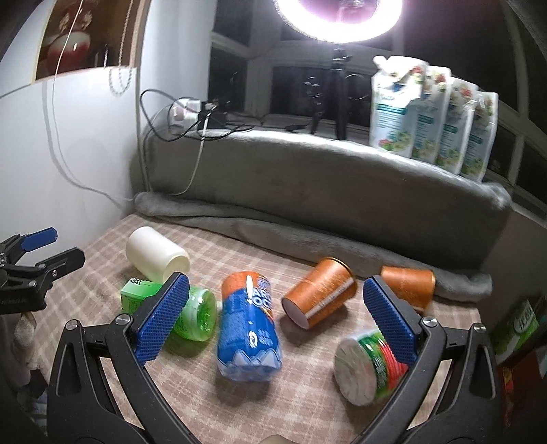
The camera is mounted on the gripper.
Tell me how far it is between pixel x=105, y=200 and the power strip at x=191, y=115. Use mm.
They're about 320 mm apart.
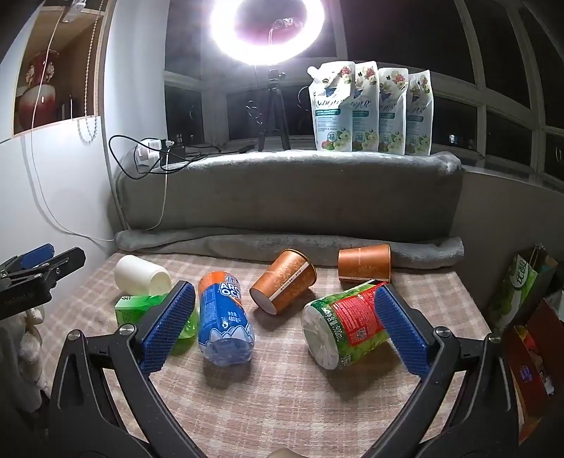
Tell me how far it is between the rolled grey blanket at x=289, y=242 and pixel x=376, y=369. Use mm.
They're about 269 mm apart.
